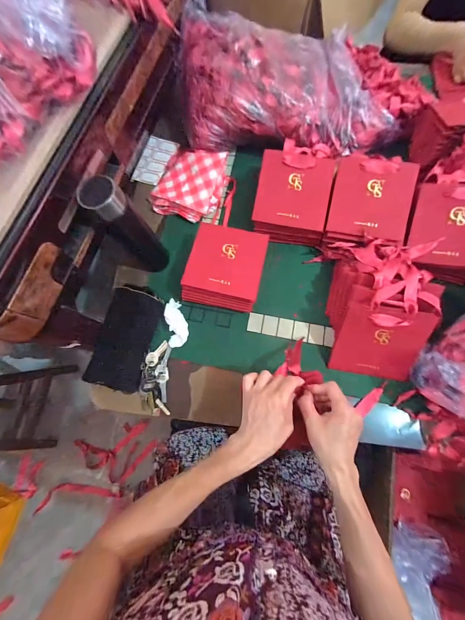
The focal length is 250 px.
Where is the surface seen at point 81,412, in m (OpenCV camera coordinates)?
(-0.517, 0.349, 0.850)

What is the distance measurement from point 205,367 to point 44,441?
0.690 meters

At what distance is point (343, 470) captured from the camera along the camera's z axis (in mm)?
330

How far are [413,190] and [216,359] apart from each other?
48.1 cm

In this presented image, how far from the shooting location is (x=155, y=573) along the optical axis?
288mm

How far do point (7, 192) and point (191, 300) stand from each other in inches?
11.84

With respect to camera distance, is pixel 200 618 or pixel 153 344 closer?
pixel 200 618

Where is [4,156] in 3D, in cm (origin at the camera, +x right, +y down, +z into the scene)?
(-27.0, -18.1, 29.4)

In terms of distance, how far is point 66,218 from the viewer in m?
0.357

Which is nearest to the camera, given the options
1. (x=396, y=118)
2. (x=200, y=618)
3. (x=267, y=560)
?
(x=200, y=618)

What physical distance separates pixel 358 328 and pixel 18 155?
541mm

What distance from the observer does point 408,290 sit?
0.410 m

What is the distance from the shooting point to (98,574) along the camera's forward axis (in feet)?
0.849

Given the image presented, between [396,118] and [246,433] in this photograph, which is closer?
[246,433]

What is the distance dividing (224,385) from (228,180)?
469 millimetres

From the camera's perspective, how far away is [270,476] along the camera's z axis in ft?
1.595

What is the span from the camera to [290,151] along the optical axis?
19.12 inches

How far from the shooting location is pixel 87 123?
0.354 m

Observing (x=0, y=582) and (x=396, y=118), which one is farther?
(x=0, y=582)

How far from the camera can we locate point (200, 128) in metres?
0.545

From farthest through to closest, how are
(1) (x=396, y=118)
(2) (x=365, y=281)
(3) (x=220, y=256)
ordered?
(1) (x=396, y=118)
(3) (x=220, y=256)
(2) (x=365, y=281)

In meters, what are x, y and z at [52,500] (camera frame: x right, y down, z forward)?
(-0.624, 0.660, 0.861)

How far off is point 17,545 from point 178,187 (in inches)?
49.28
